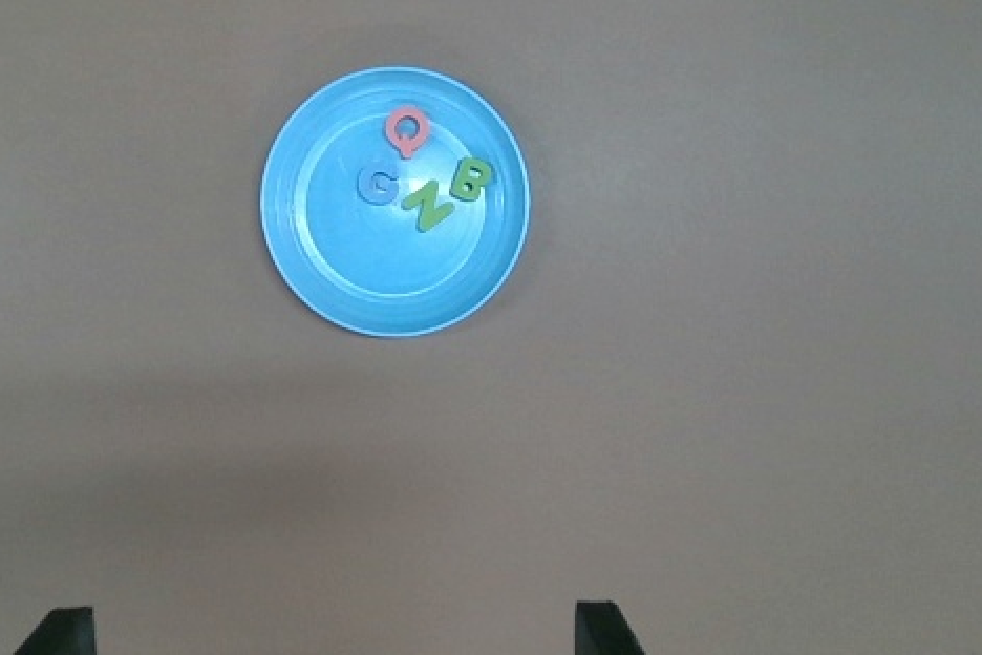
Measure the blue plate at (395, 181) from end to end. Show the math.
Physical size ≈ 19.6 cm
Endpoints: (395, 68), (395, 334)
Size in the image = 334 − 68 = 266 px
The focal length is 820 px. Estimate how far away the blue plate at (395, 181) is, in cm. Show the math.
Distance = focal length × physical size / size in the image = 820 × 19.6 / 266 = 60.4 cm
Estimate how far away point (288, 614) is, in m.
0.651
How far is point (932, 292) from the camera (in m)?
0.619
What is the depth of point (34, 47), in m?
0.619
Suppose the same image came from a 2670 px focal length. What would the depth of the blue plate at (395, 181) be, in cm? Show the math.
Distance = focal length × physical size / size in the image = 2670 × 19.6 / 266 = 196.7 cm
